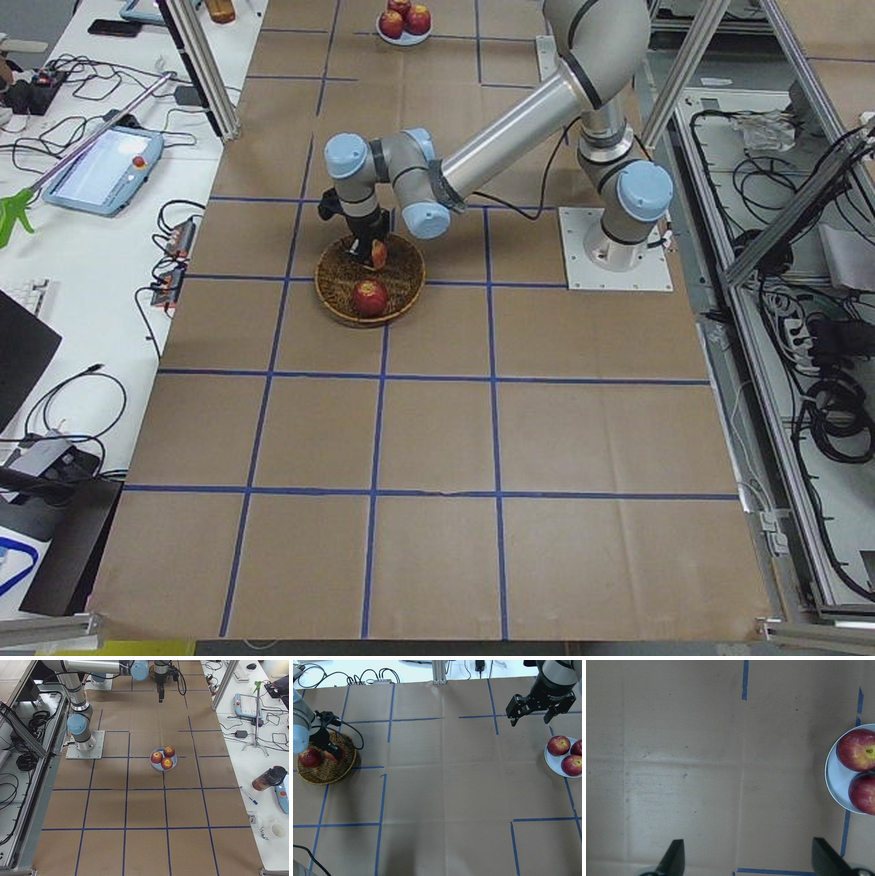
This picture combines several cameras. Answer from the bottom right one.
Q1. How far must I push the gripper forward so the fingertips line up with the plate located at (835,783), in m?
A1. approx. 0.275 m

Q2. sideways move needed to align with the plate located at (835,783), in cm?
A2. 20.0 cm right

